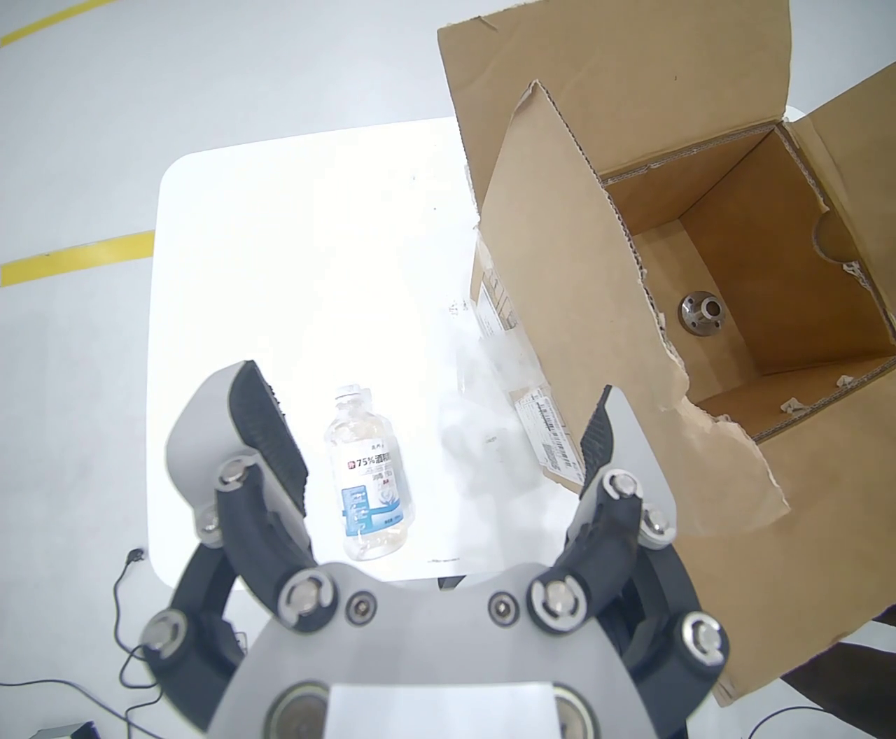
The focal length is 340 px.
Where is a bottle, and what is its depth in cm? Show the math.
Location: (368, 482)
Opposite edges: (353, 384), (383, 555)
Size in pixels = √((383 - 353)² + (555 - 384)²) = 174 px
Physical size ≈ 17.9 cm
Distance from the camera = focal length × physical size / size in pixels = 340 × 17.9 / 174 = 35.0 cm
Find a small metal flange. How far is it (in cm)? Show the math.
Location: (701, 315)
Opposite edges: (677, 314), (725, 314)
Size in pixels = 725 - 677 = 48 px
Physical size ≈ 5.9 cm
Distance from the camera = focal length × physical size / size in pixels = 340 × 5.9 / 48 = 41.8 cm
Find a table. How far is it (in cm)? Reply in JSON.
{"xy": [279, 245], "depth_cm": 44.6}
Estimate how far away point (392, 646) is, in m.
0.056
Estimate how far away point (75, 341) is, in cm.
109.3
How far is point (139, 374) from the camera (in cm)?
107.1
